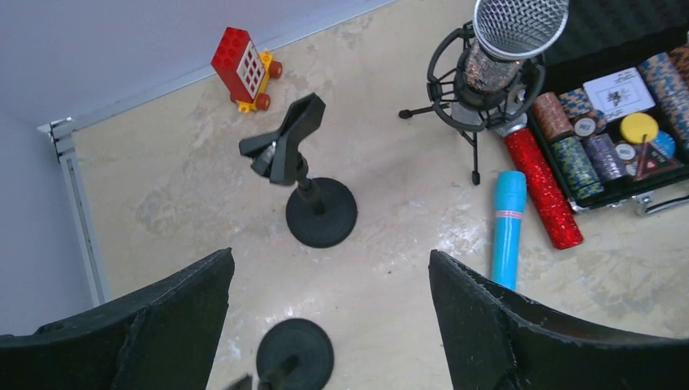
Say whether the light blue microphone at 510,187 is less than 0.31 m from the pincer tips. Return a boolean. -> false
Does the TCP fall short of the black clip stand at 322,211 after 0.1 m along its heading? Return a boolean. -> true
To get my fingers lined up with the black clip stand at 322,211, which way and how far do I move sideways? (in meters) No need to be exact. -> left 0.03
